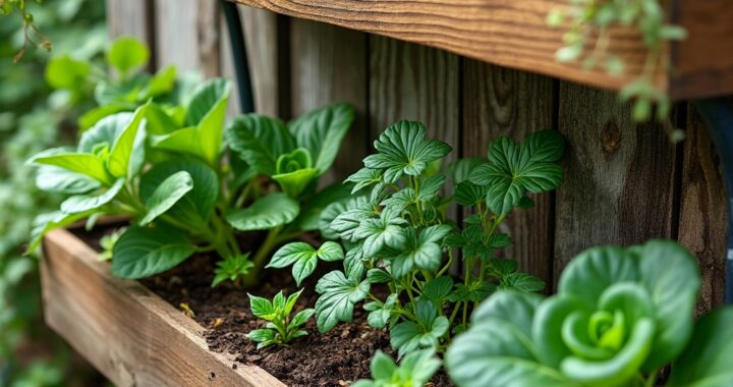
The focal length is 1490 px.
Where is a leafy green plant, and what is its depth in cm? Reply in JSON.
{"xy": [425, 233], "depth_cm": 136.0}
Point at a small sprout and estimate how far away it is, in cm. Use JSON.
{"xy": [278, 320], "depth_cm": 150.2}
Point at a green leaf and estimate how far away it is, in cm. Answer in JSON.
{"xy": [405, 151], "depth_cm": 142.5}
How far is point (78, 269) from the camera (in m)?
1.804
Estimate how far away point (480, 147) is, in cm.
159.6
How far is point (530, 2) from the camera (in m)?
1.167
